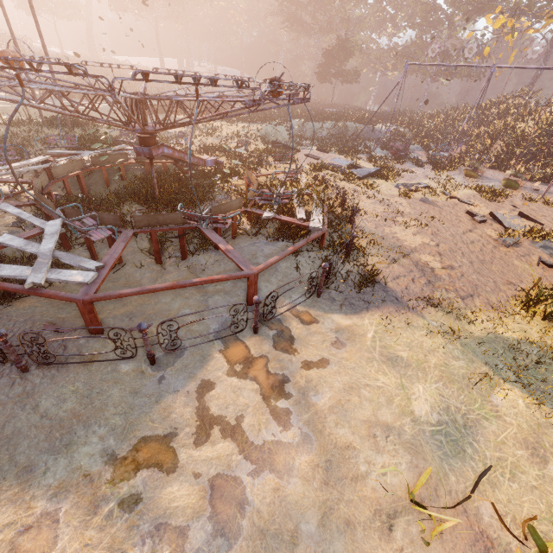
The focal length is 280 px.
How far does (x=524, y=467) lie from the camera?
3.94 metres

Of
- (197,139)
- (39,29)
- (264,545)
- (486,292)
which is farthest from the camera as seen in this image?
(197,139)

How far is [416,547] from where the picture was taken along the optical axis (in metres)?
3.18

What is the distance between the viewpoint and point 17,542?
302 cm

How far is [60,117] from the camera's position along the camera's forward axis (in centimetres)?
1803

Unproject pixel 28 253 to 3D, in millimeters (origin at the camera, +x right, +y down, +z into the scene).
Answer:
(-6974, -645, 7789)

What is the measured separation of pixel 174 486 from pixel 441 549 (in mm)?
3248

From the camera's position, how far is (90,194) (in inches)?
456

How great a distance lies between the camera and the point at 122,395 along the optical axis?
446 cm

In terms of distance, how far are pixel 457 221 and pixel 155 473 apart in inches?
537

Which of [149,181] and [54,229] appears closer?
[54,229]

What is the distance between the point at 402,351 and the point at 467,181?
18940 millimetres

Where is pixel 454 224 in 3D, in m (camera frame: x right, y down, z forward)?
(7.63, -2.23, 11.82)

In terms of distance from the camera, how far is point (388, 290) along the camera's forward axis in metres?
6.95

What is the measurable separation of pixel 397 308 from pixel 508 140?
950 inches

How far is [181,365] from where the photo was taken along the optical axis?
500 cm

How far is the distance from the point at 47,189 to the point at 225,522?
33.6 ft

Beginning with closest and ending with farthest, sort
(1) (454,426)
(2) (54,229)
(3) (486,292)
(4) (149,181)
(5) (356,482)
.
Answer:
(5) (356,482), (1) (454,426), (2) (54,229), (3) (486,292), (4) (149,181)

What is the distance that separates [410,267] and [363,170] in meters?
10.6

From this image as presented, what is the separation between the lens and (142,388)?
4.59 metres

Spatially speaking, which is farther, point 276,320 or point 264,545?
point 276,320

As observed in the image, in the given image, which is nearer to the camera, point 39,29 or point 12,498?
point 12,498

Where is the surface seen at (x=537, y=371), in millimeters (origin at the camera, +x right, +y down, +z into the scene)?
(5038, 1830, 5348)
